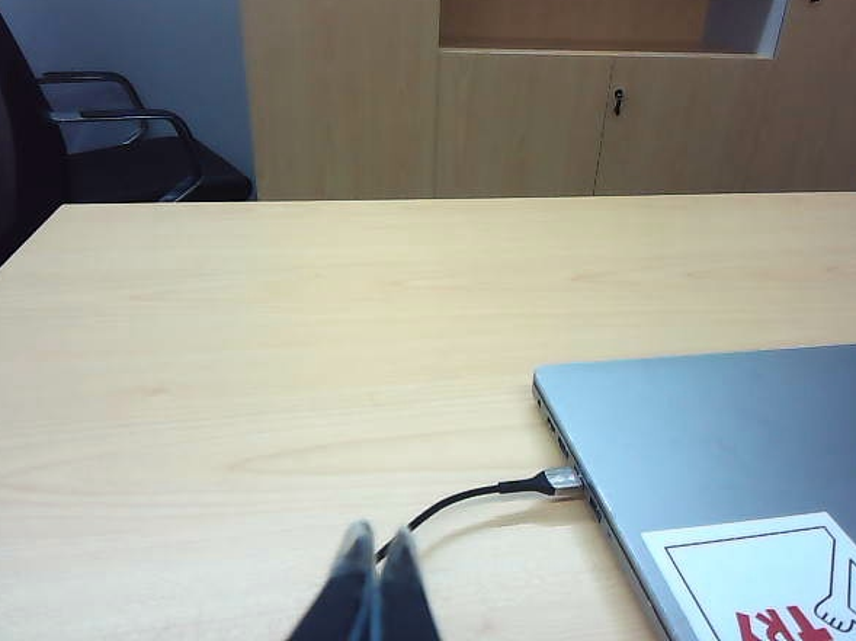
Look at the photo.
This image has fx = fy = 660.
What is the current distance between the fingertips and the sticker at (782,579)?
0.237 m
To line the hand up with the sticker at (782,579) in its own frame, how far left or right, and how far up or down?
right: 0.144 m / down: 0.150 m
